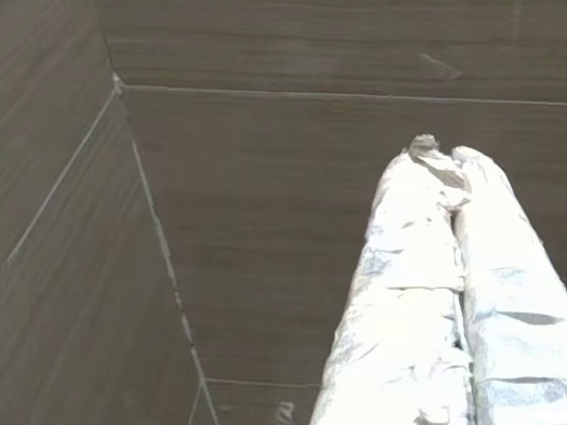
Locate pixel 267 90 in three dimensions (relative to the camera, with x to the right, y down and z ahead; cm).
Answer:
(-0.8, -7.8, 45.0)

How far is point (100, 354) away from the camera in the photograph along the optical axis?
0.46 m

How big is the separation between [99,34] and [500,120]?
252 mm

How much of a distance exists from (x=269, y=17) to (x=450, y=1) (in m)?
0.11

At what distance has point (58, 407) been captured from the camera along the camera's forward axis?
411 mm

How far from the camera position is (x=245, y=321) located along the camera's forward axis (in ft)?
2.01

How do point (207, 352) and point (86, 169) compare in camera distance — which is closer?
point (86, 169)

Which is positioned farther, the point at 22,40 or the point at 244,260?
the point at 244,260

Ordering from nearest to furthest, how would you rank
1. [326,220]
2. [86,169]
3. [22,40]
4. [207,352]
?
1. [22,40]
2. [86,169]
3. [326,220]
4. [207,352]

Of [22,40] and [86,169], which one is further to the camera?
[86,169]

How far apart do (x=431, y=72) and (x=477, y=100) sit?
0.04 m

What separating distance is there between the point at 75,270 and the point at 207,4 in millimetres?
172

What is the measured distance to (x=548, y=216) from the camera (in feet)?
1.59

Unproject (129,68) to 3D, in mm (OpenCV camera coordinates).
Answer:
(-94, -90, 454)

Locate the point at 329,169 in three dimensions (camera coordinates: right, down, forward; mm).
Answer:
(34, -30, 486)

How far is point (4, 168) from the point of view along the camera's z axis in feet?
1.13

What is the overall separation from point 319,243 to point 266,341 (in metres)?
0.14

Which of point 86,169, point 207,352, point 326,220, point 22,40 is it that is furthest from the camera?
point 207,352

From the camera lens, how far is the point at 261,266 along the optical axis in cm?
56.4

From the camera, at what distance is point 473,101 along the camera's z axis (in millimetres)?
430

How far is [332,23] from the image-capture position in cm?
41.2

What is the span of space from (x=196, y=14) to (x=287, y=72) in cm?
6.4

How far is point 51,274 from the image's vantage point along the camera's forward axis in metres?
0.40
